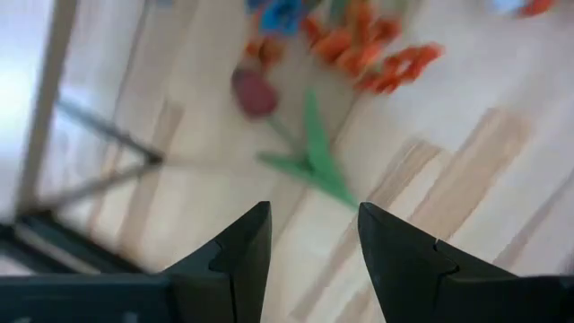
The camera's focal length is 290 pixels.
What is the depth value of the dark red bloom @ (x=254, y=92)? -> approximately 24.3 cm
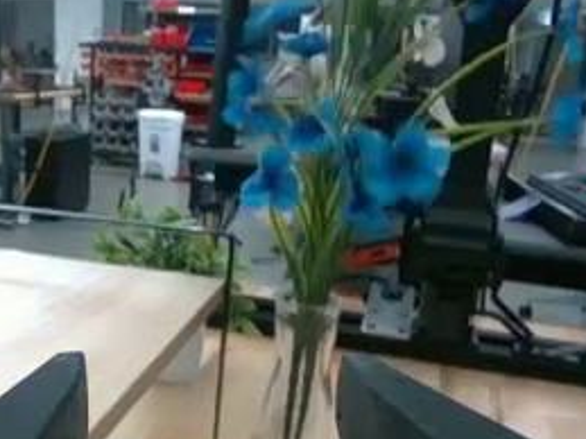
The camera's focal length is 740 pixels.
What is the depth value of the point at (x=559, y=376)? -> approximately 79.6 cm
